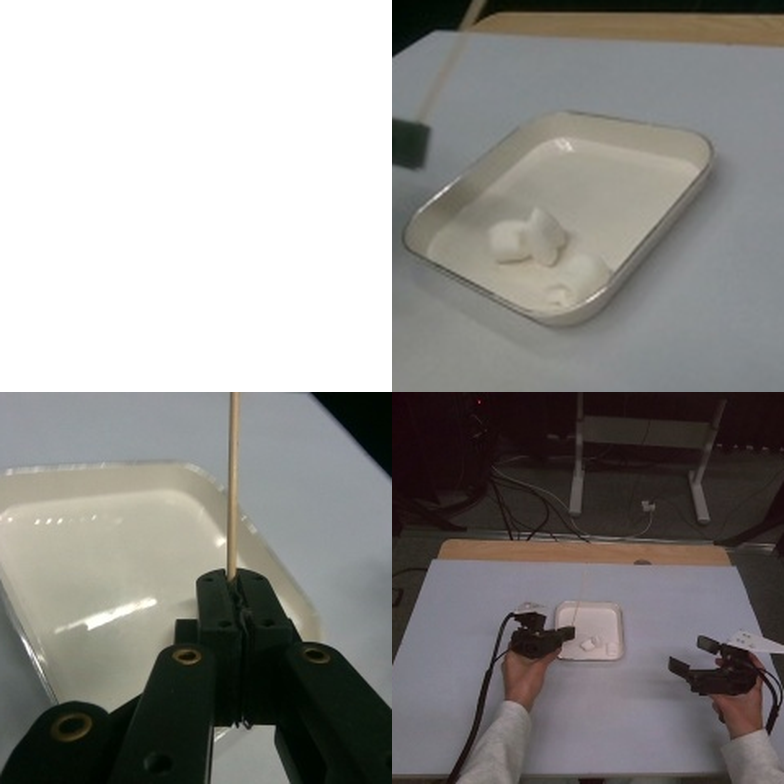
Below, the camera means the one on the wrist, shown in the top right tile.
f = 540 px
I'd like the distance from the camera to the tray at (690, 145). (in cm) A rough figure will do.
=> About 32 centimetres from the camera.
Is the surface at (560, 388) further away from the camera than the surface at (607, 161)?
=> no
Can you tell how far the surface at (575, 273) is from the camera in cm? A rough figure will do.
=> Around 27 centimetres.
Is the surface at (717, 303) less than 16 centimetres from the camera?
=> no
Give an estimate of the distance between the surface at (560, 388) and the tray at (690, 145). (in cm) A rough figure will do.
=> ~16 centimetres
Camera distance of the surface at (645, 36) in cm? A rough figure will do.
=> Close to 54 centimetres.
